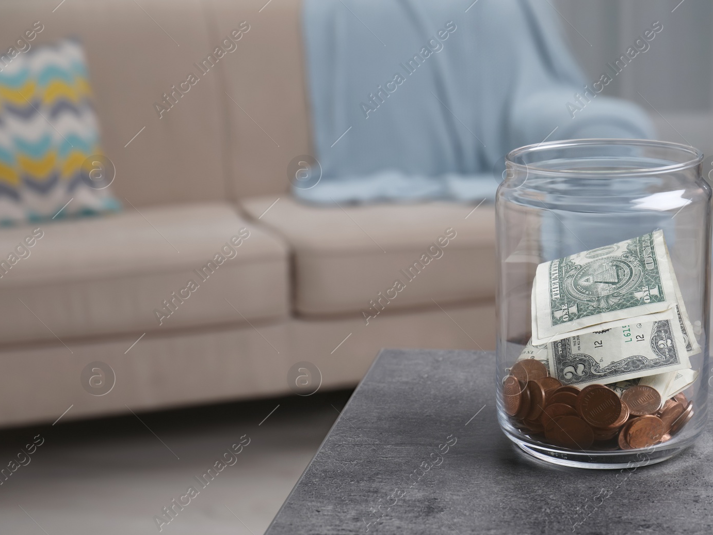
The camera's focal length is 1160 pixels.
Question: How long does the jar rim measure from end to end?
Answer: 9.8 centimeters

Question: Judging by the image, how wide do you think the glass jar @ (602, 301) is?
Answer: 10.1 centimeters

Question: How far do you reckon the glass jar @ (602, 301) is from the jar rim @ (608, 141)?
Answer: 10.1 centimeters

